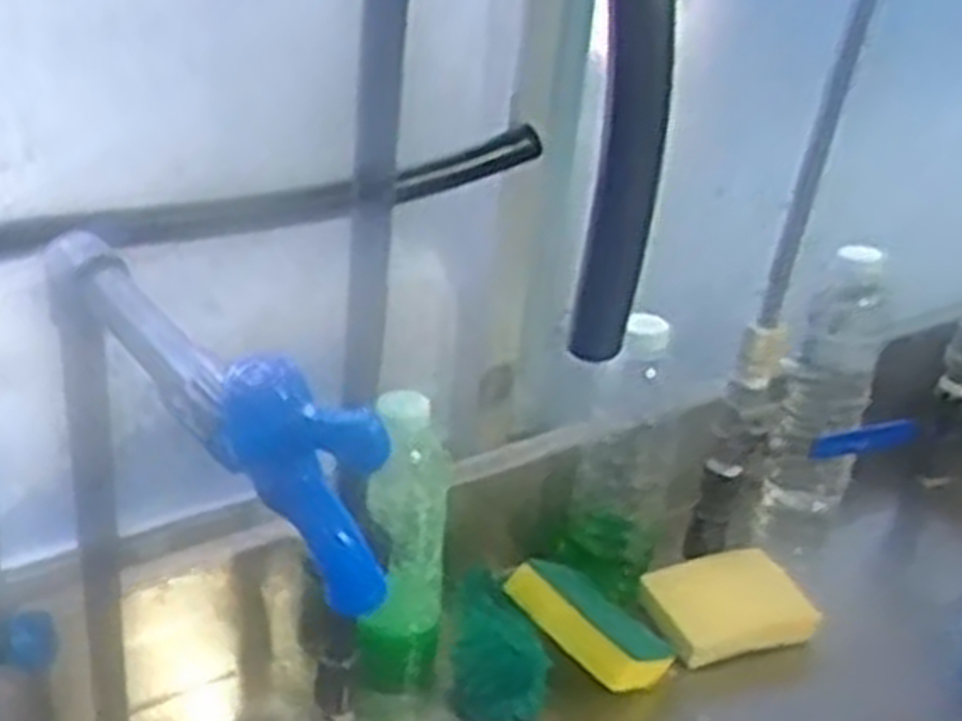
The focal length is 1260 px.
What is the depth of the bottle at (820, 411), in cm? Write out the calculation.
Opposite edges: (863, 244), (785, 564)
Real span ≈ 24.8 cm
Span in pixels = √((863 − 785)² + (564 − 244)²) = 329 px
Depth = focal length × real span / span in pixels = 1260 × 24.8 / 329 = 95.0 cm
